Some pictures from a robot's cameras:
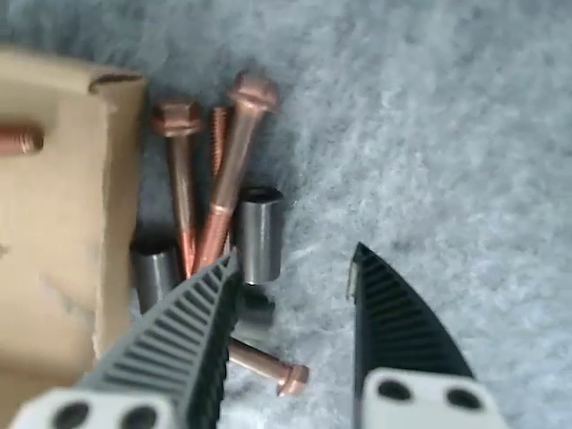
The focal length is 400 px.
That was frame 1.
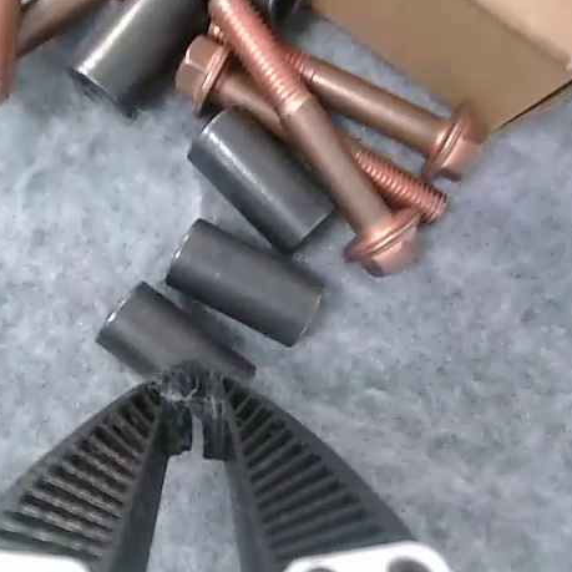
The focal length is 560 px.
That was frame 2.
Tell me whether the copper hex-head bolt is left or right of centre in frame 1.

Left

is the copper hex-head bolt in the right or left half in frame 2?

Right

